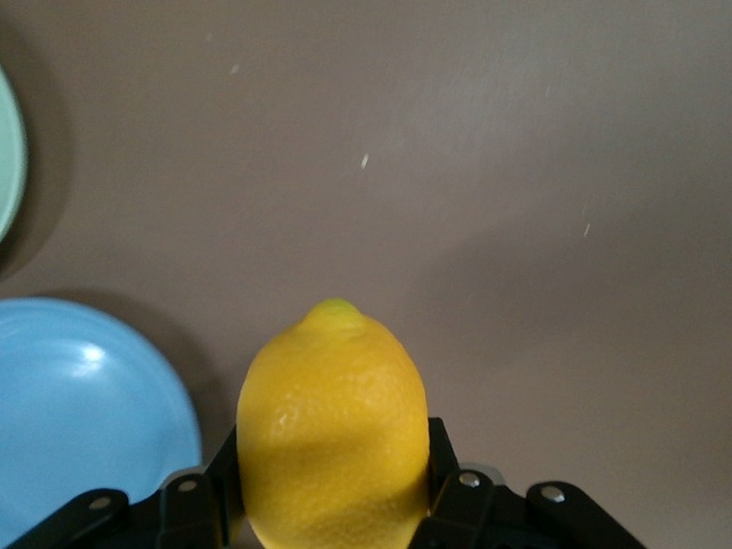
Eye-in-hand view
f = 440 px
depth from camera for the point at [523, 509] ~4.2 inches
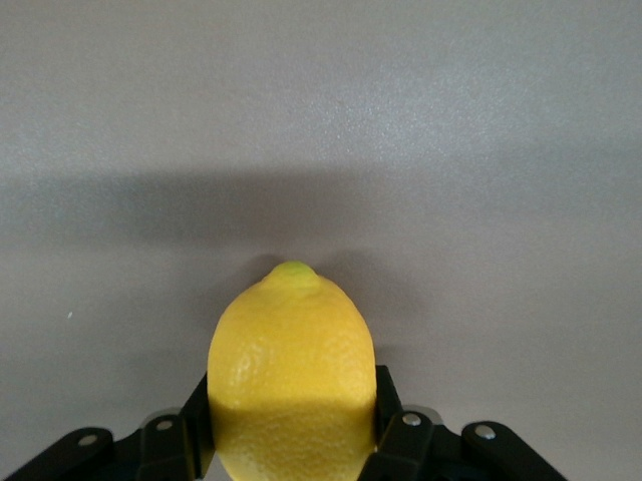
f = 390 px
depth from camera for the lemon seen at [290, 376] ~4.7 inches
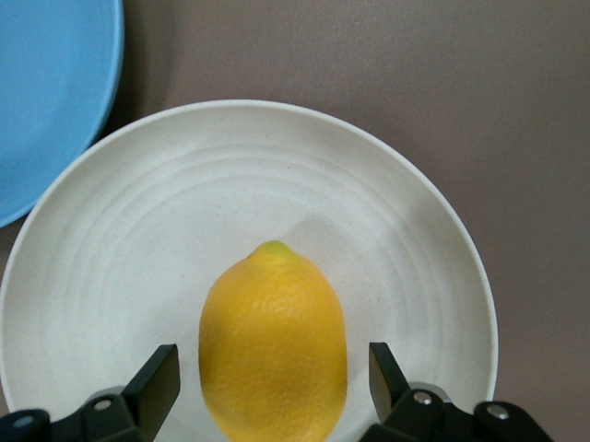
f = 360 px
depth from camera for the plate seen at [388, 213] ~6.2 inches
